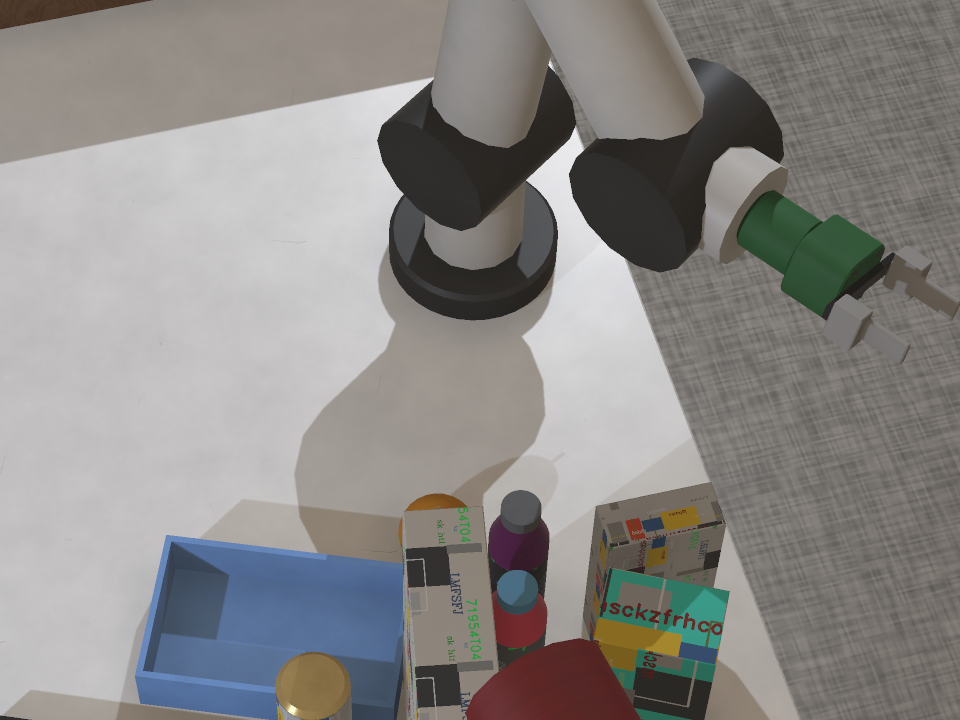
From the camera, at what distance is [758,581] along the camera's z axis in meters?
2.723

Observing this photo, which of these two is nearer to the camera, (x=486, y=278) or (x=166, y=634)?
(x=166, y=634)

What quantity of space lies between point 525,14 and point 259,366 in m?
0.430

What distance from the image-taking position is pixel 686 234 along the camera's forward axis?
184.7cm

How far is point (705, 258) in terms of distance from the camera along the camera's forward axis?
2952 mm

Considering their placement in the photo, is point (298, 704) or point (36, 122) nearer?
point (298, 704)

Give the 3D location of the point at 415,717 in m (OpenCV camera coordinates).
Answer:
(-0.043, 0.237, 1.726)

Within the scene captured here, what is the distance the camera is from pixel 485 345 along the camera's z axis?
2155 millimetres

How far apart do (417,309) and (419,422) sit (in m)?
0.111

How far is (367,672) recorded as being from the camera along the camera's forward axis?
1.984 m

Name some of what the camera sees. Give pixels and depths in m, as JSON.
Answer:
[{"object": "bottle", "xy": [519, 539], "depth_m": 1.919}]

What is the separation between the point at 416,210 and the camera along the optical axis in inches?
86.11

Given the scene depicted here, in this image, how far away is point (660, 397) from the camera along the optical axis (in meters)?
2.131

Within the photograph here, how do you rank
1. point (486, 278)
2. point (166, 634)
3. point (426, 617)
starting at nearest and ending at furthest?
point (426, 617) → point (166, 634) → point (486, 278)

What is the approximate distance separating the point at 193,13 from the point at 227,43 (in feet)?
0.156

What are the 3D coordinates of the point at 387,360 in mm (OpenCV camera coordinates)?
(-76, 0, 2145)

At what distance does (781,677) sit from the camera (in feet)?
6.538

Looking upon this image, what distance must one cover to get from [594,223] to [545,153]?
0.160 meters
